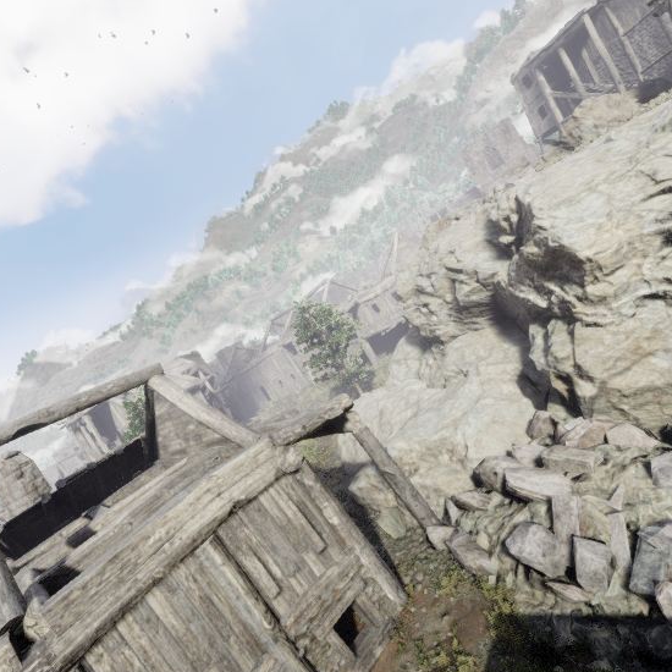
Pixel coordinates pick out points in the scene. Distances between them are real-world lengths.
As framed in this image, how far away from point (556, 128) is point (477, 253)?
31.4m

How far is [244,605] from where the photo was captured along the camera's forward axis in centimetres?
651

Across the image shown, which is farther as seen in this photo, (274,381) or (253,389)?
(253,389)

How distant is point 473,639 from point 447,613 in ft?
2.41

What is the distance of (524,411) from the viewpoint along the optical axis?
11.3 m

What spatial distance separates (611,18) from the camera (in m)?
29.6

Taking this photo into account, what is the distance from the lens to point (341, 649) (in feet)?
24.1

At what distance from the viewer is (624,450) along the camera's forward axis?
7938mm

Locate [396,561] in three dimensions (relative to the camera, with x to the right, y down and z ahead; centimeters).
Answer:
(154, 586, 998)

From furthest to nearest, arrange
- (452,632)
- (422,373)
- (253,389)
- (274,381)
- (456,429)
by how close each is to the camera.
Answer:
(253,389)
(274,381)
(422,373)
(456,429)
(452,632)

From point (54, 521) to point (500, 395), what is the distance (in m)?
14.2

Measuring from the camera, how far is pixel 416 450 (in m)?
11.7

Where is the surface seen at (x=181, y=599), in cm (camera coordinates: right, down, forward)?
(-251, 427, 607)

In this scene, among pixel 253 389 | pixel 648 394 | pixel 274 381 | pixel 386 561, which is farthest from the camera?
pixel 253 389

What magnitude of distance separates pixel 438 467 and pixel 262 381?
38.1 m

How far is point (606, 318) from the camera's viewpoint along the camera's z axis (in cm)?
886

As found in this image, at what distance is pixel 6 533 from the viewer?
999 cm

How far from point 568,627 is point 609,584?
937mm

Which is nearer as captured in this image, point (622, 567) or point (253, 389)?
point (622, 567)

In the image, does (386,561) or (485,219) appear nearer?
(386,561)

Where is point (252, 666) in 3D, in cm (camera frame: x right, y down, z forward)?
(-143, 563, 638)

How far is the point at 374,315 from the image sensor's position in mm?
34635

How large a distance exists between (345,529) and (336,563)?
669mm
